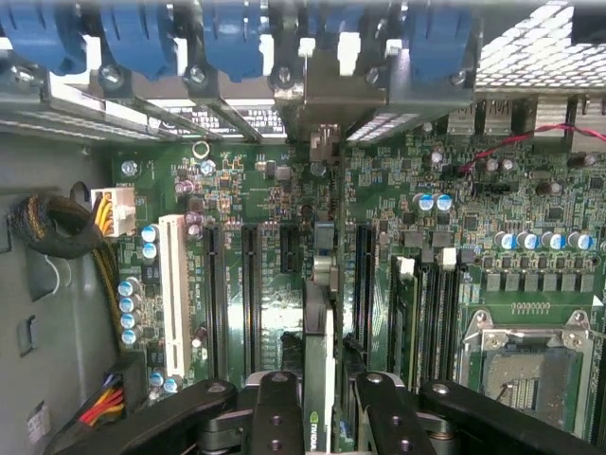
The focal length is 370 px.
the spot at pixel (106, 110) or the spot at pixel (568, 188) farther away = spot at pixel (568, 188)
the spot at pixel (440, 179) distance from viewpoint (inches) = 8
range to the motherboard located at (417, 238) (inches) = 8
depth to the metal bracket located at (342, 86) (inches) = 4
